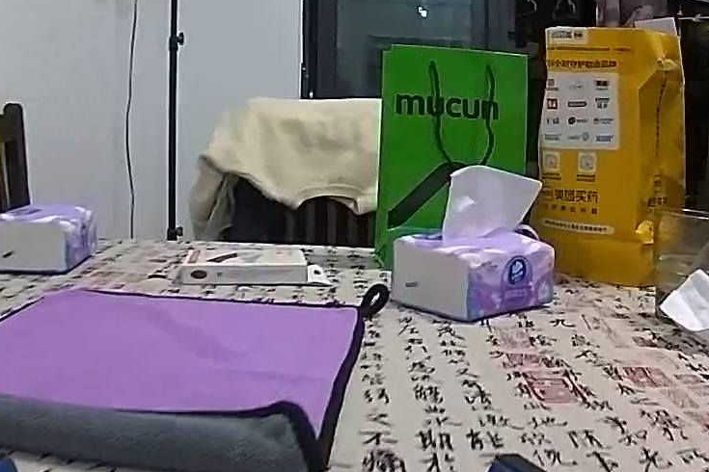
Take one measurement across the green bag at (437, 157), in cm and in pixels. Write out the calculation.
Physical span ≈ 17.4 cm
Edge pixels: (380, 155), (525, 161)
Span in the image = sqrt((525 - 380)^2 + (161 - 155)^2) = 145 px
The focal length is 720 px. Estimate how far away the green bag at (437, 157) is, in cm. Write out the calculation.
Depth = focal length * physical span / span in the image = 720 * 17.4 / 145 = 86.4 cm
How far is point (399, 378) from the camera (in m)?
0.46
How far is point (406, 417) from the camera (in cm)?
39.5
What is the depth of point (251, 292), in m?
0.71
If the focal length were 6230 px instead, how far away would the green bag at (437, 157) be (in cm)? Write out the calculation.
Depth = focal length * physical span / span in the image = 6230 * 17.4 / 145 = 747.6 cm
